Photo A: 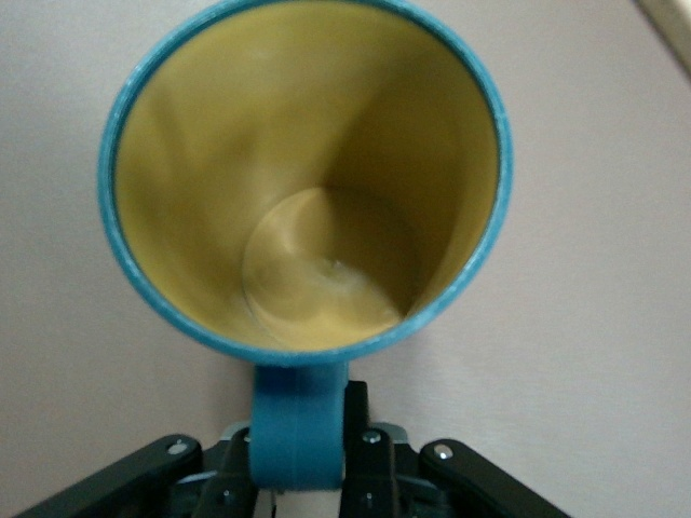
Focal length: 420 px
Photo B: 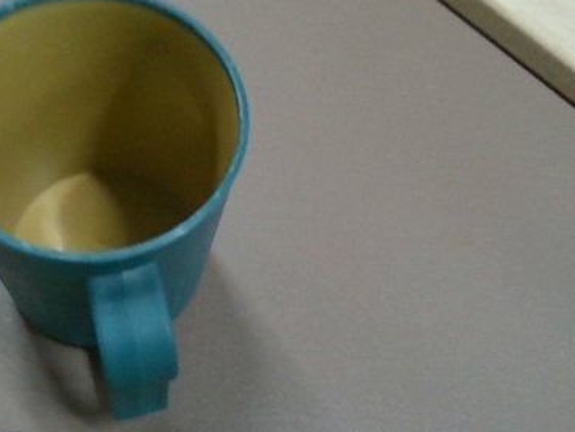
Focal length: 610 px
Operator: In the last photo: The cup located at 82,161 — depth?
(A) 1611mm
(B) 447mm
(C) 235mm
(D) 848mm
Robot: (C)
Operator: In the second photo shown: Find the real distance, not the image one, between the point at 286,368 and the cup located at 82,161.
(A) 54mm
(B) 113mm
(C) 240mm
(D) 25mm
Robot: (B)
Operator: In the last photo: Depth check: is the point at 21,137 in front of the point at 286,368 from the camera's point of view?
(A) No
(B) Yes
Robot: (B)
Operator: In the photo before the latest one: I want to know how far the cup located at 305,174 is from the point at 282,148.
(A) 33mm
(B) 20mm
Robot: (B)
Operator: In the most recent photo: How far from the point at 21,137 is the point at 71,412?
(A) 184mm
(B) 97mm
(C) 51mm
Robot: (B)
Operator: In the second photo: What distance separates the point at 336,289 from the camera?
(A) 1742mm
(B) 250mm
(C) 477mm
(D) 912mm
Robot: (B)
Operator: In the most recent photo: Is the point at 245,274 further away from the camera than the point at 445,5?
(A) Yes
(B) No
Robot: (B)
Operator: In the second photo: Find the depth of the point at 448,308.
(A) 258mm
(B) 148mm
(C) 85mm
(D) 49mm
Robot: (A)
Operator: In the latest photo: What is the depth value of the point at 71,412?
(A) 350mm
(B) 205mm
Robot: (B)
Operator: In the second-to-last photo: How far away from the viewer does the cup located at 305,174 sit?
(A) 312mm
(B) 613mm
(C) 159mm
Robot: (C)
